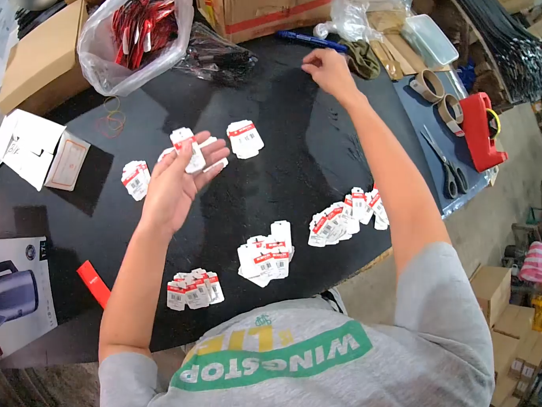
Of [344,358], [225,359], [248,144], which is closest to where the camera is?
[344,358]

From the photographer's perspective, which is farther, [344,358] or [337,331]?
[337,331]

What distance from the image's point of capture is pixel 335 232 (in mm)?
419

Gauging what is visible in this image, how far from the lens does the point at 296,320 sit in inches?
10.98

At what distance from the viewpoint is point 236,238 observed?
1.320 ft

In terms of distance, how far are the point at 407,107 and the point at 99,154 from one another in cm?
66.4

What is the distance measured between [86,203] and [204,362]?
1.143ft

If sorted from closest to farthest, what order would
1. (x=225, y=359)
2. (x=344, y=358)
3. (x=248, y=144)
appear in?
1. (x=344, y=358)
2. (x=225, y=359)
3. (x=248, y=144)

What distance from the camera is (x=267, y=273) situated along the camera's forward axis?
39.9 centimetres

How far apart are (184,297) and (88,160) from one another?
315mm

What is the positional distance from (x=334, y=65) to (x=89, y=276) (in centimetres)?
57.3

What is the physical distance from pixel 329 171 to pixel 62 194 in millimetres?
517

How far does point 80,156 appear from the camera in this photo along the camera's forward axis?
346mm

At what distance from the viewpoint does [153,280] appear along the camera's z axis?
0.28m

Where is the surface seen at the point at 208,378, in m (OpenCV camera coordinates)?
(-0.062, 0.189, 0.206)

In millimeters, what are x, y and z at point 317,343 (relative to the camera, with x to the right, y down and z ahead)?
(56, 156, 237)

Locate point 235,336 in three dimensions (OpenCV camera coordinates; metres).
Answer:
(-0.041, 0.166, 0.267)

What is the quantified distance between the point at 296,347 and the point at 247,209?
0.24 metres

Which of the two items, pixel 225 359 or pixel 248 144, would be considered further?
pixel 248 144

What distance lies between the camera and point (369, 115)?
334 mm

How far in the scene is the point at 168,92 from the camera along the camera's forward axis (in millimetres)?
392

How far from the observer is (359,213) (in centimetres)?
42.8
